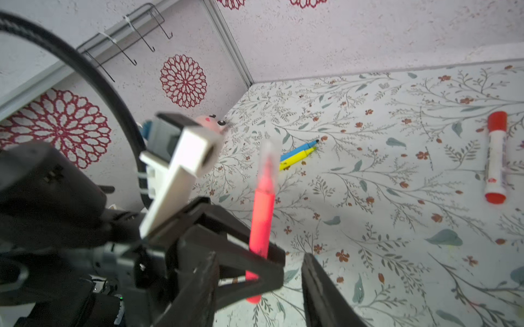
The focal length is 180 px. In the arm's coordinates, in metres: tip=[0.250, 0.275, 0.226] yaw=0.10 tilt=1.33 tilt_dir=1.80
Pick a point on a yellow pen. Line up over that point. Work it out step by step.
Yellow pen: at (293, 159)
Going straight down, the gripper lands at: (340, 324)
Offset right in the picture ~ -0.012 m
Offset up in the picture ~ 0.261 m
Picture right, in the arm's axes = (cos(yaw), sin(yaw)) = (cos(0.10), sin(0.10)) = (0.995, 0.100)
Picture up, in the arm's axes = (-sin(yaw), cos(yaw)) = (-0.100, 0.995)
Move = offset right * picture right + offset up * picture up = -0.012 * (0.995, 0.100) + 0.261 * (-0.100, 0.995) = (-0.038, 0.258) m
Target = tip + move = (0.250, 0.275) + (-0.038, 0.258) = (0.212, 0.533) m
Length of the move = sqrt((-0.038)**2 + 0.258**2) = 0.261 m
Lined up to begin with (within 0.02 m)? 0.261 >= 0.02, so no
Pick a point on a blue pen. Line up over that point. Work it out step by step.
Blue pen: at (308, 145)
Going straight down, the gripper lands at: (340, 324)
Offset right in the picture ~ 0.025 m, after correcting for the viewing angle (in raw pixels, the point is left of the landing spot)
Offset up in the picture ~ 0.284 m
Picture right, in the arm's axes = (cos(yaw), sin(yaw)) = (cos(0.10), sin(0.10)) = (0.995, 0.100)
Picture up, in the arm's axes = (-sin(yaw), cos(yaw)) = (-0.100, 0.995)
Move = offset right * picture right + offset up * picture up = 0.025 * (0.995, 0.100) + 0.284 * (-0.100, 0.995) = (-0.004, 0.285) m
Target = tip + move = (0.250, 0.275) + (-0.004, 0.285) = (0.246, 0.560) m
Length of the move = sqrt((-0.004)**2 + 0.285**2) = 0.285 m
Lined up to begin with (within 0.02 m)? 0.285 >= 0.02, so no
